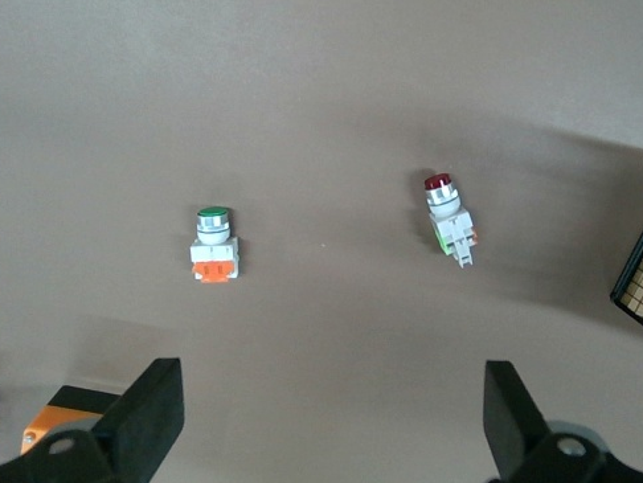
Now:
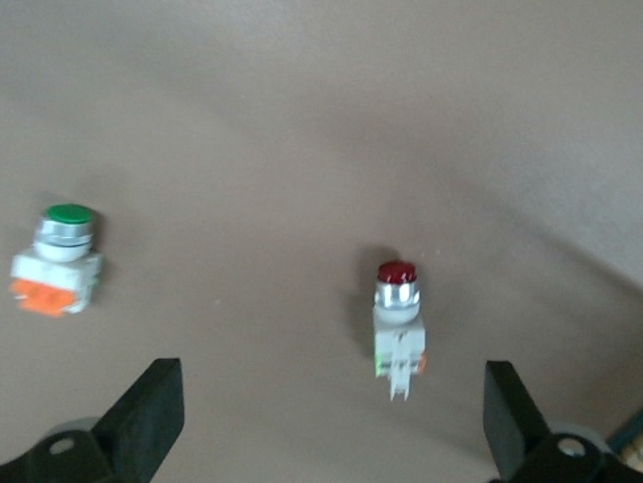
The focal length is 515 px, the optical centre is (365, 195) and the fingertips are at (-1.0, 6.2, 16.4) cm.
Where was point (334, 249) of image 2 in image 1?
[389, 183]
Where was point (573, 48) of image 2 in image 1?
out of view
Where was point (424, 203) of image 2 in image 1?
[439, 130]
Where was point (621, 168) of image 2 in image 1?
[564, 64]
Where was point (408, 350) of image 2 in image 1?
[462, 228]
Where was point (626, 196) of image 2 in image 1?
[574, 82]
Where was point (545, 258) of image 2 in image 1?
[535, 143]
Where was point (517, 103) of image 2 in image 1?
[479, 45]
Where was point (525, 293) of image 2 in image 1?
[529, 171]
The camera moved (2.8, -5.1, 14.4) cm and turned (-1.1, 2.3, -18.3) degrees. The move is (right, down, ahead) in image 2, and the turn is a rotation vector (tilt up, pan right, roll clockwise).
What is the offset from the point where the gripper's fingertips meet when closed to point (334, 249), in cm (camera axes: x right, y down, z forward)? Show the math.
In image 1: (389, 183)
Lens distortion: small
With the camera's turn undone = (389, 183) rotated by (1.1, -2.3, 18.3) degrees = (373, 178)
Disparity in y = 178 − 249 = -71 px
Pixels from centre = 178 − 195 = -17 px
Depth = (focal length × move down − pixels from centre × move ahead) / disparity = (515 × (-5.1) − (-17) × 14.4) / (-71) = (-2626.5 − (-244.8)) / (-71) = -2381.7 / (-71) = 33.5 cm
Right of the camera = (x − centre x) × depth / focal length = (334 − 365) × 33.5 / 515 = -2.0 cm
Down from the camera = (y − centre y) × depth / focal length = (249 − 195) × 33.5 / 515 = 3.5 cm
Offset = (right, down, depth) − fingertips = (-2.0, 3.5, 33.5) − (-1.0, 6.2, 16.4) = (-1.0, -2.7, 17.1) cm
Between the fingers? no
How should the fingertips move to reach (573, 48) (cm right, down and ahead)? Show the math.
In image 1: out of view, so can't triangulate
Depth by eye ≈ 30.3 cm
Right of the camera ≈ 12.4 cm
Down from the camera ≈ -8.7 cm
Offset = (right, down, depth) − fingertips = (12.4, -8.7, 30.3) − (-1.0, 6.2, 16.4) = (13.4, -14.9, 13.9) cm
Between the fingers? no
